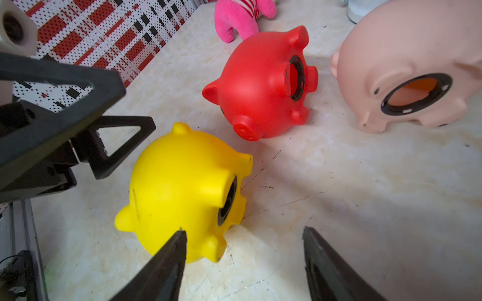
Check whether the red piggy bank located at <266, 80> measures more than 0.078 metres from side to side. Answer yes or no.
yes
